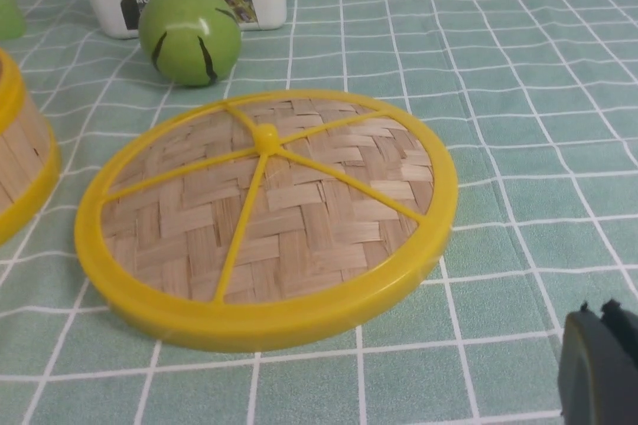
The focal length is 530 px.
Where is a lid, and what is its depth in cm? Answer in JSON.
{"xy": [266, 218], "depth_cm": 27.5}
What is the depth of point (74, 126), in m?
0.403
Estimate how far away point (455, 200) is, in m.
0.293
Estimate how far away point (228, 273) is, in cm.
25.3
